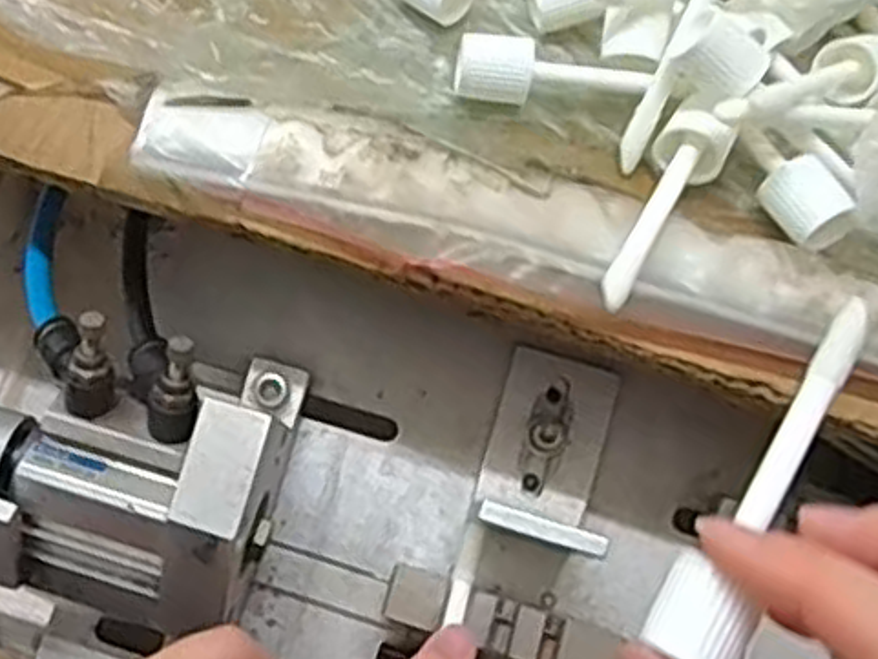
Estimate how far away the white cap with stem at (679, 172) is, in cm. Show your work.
Opposite edges: (722, 119), (602, 301)
Real span ~ 5.7 cm
Span in the image = sqrt((722 - 602)**2 + (301 - 119)**2) = 218 px
Focal length ~ 1090 px
Depth = focal length * real span / span in the image = 1090 * 5.7 / 218 = 28.5 cm
